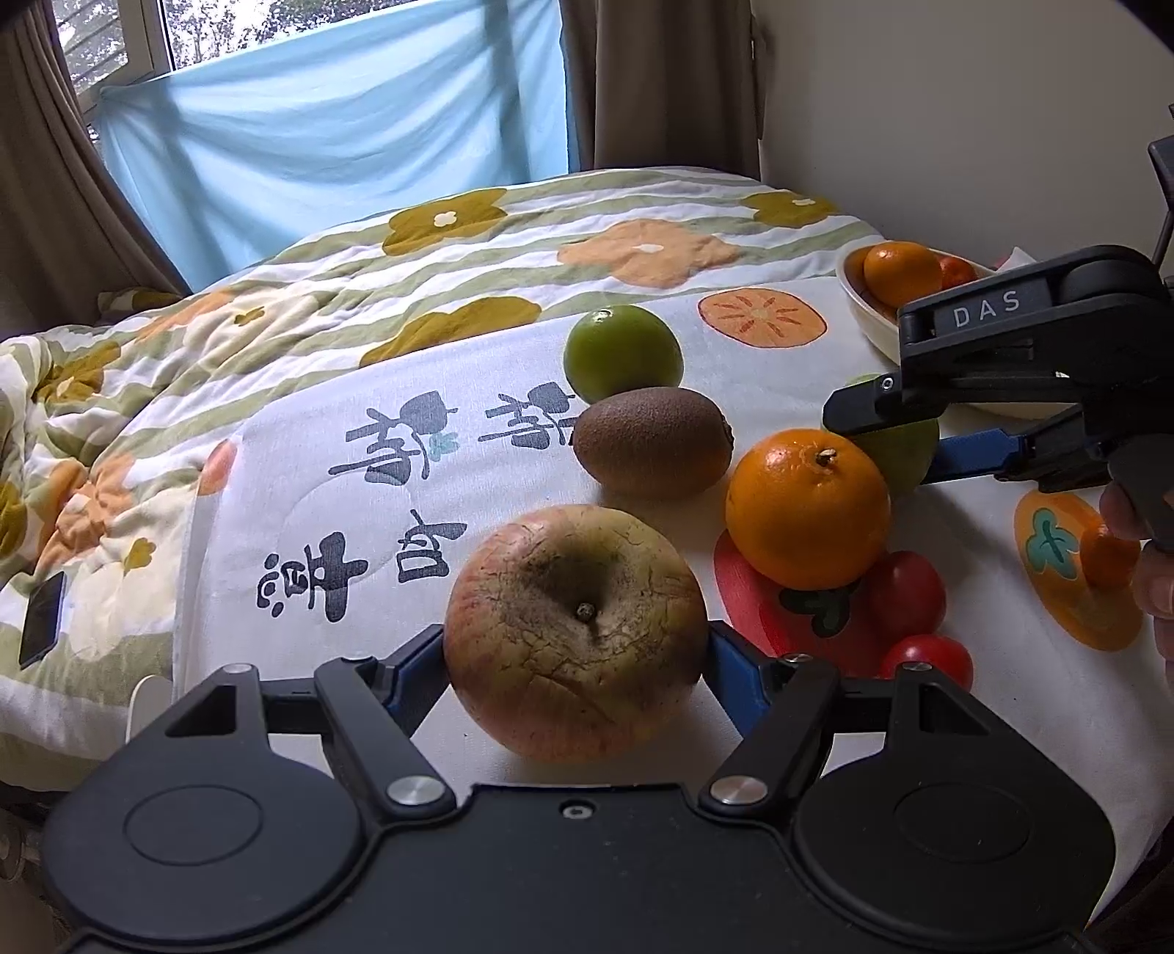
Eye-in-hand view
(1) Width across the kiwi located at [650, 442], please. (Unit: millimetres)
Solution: 46 mm wide.
